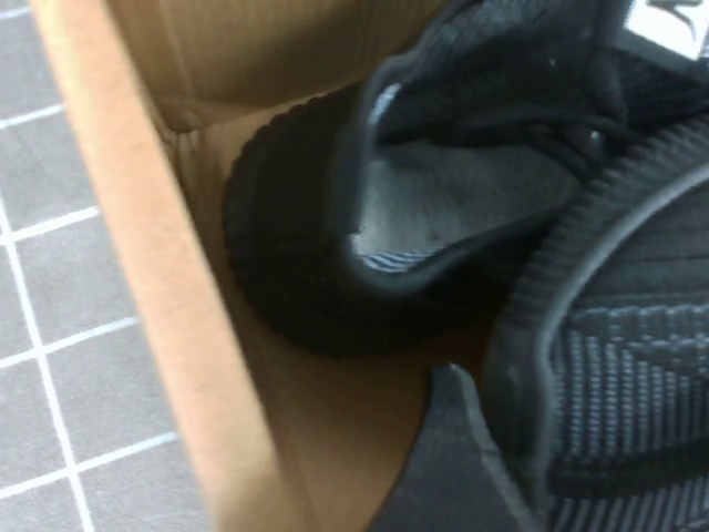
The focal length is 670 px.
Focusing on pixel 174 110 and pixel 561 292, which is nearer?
pixel 561 292

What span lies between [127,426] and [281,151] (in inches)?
4.26

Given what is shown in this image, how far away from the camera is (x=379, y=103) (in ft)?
0.435

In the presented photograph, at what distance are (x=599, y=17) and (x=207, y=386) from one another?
114 millimetres

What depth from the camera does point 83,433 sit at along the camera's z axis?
0.730ft

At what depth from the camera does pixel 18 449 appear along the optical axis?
0.220 m

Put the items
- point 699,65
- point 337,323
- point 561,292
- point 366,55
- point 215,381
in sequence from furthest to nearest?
point 366,55, point 337,323, point 699,65, point 561,292, point 215,381

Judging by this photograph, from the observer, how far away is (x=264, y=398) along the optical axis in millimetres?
220

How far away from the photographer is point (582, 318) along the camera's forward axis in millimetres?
127

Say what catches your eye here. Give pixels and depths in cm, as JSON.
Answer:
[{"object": "box wall", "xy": [144, 256], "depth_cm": 10.3}]

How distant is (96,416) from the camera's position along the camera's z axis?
8.81 inches

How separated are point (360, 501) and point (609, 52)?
14.9 centimetres

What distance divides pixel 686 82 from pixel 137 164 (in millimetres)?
121

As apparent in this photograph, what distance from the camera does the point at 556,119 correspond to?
16.6cm

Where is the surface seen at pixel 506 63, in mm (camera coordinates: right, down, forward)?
(39, -55, 172)

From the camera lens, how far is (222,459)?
9.6 cm

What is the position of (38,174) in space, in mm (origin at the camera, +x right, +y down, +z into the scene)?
(-110, -38, 239)

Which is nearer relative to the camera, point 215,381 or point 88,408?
point 215,381
